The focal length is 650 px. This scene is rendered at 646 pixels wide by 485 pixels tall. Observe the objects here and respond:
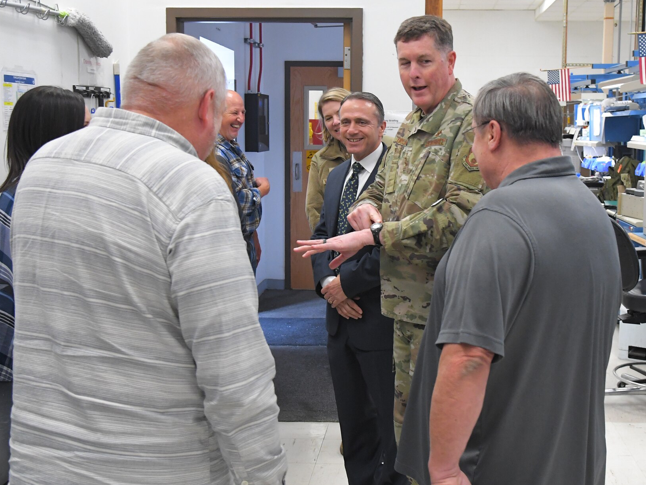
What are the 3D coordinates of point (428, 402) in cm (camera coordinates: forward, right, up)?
(139, 23, -35)

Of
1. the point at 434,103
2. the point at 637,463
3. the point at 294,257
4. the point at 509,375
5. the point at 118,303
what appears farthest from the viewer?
the point at 294,257

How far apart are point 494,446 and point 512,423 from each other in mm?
62

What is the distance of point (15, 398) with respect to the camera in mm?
1176

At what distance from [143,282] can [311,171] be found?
244cm

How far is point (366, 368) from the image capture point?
228 centimetres

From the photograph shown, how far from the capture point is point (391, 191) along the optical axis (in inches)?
79.0

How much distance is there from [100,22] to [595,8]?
9.98 metres

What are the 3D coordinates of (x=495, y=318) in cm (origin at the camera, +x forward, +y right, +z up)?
(117, 31, -14)

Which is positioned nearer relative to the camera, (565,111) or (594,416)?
(594,416)

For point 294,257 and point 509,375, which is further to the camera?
point 294,257

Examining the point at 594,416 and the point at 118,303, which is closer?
the point at 118,303

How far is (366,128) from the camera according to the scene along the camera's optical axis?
2483 millimetres

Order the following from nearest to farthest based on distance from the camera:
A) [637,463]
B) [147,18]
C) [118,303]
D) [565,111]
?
[118,303], [637,463], [147,18], [565,111]

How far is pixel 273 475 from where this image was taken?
115cm

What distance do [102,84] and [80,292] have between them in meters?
2.83

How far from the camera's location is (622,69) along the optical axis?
608 cm

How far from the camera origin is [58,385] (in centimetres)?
112

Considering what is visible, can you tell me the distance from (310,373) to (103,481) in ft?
9.85

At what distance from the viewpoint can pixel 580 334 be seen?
1243mm

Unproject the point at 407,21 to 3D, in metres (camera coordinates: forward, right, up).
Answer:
(1.97, 0.26, 0.68)

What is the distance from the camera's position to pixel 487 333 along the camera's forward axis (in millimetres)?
1171

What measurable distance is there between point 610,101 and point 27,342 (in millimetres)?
6414
